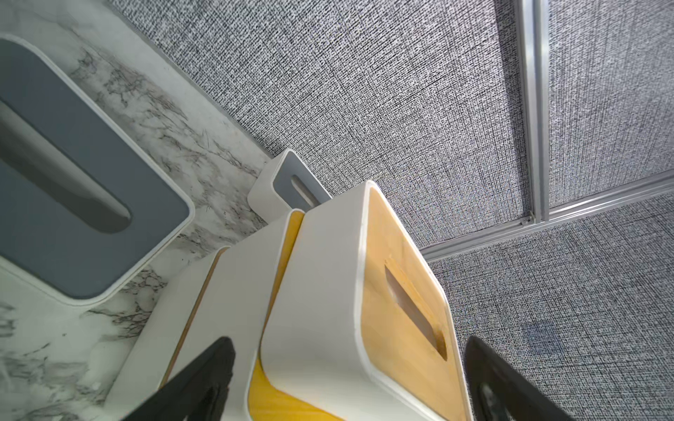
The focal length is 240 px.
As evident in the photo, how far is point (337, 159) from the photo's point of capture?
0.536m

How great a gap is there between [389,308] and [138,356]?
22.0 cm

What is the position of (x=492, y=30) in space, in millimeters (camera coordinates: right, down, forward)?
(226, -264, 359)

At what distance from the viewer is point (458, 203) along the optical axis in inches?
25.35

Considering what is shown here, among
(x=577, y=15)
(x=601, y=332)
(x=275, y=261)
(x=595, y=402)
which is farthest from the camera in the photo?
(x=601, y=332)

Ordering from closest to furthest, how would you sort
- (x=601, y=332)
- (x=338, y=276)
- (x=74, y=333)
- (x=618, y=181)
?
(x=338, y=276), (x=74, y=333), (x=601, y=332), (x=618, y=181)

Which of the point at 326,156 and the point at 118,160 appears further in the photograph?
the point at 326,156

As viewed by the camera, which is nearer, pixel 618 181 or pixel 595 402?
pixel 595 402

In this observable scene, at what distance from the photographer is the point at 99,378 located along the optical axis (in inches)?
7.62

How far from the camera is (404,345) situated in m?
0.126

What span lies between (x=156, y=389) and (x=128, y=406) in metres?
0.036

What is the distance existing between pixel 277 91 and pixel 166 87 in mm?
166

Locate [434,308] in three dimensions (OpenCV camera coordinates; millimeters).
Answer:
(78, 76, 203)

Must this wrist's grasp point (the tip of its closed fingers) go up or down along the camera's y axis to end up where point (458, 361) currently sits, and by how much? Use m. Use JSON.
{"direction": "down", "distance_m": 0.069}

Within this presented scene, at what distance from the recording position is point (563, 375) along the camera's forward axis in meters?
0.505

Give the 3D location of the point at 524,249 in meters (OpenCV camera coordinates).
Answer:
(0.507, 0.090, 0.663)

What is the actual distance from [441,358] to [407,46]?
0.408 metres

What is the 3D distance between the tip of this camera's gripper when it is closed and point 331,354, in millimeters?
7

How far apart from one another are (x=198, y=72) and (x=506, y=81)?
0.528m

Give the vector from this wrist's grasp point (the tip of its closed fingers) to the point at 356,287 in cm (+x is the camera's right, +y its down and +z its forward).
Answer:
(0.6, -1.9, 1.3)

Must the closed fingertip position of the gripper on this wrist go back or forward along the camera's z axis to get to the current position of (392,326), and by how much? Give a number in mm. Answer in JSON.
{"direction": "forward", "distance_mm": 28}

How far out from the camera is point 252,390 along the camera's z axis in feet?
0.360

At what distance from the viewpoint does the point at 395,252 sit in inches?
6.53

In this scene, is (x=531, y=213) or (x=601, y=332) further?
(x=531, y=213)

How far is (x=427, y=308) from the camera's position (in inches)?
7.50

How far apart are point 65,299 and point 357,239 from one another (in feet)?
0.653

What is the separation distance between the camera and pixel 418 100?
0.442 metres
